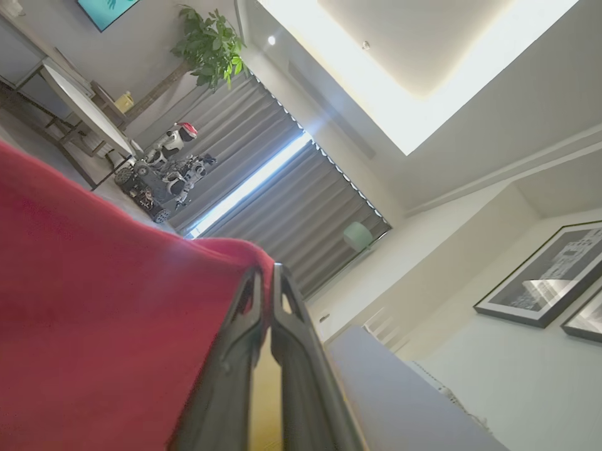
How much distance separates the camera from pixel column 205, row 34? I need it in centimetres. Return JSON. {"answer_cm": 309.1}
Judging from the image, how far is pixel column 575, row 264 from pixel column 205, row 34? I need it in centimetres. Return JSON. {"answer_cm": 339.0}
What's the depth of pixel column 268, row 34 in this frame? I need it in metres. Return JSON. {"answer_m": 3.798}
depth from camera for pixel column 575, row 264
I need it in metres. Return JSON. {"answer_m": 1.307}
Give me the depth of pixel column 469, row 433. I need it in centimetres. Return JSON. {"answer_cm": 64.2}
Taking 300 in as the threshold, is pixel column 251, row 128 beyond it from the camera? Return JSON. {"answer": false}
